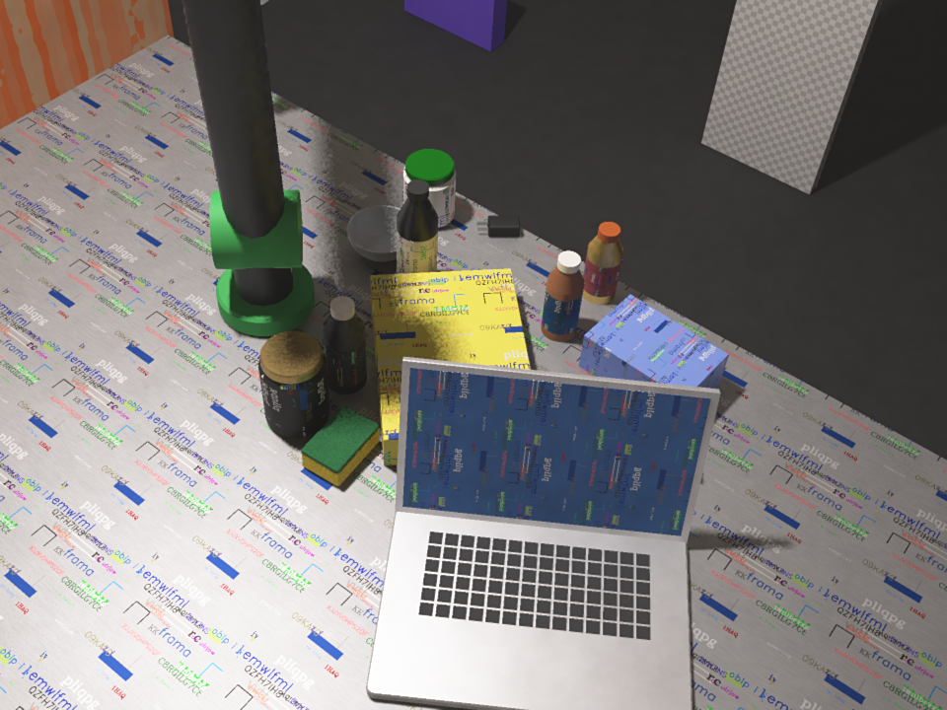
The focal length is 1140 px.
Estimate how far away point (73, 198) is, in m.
1.74
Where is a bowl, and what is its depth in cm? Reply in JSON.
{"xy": [375, 233], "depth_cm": 171.4}
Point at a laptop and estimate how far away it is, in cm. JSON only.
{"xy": [541, 540], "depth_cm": 136.6}
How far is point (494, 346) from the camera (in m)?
1.51
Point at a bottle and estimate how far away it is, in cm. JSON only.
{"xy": [603, 264], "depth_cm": 158.8}
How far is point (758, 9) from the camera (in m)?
2.65
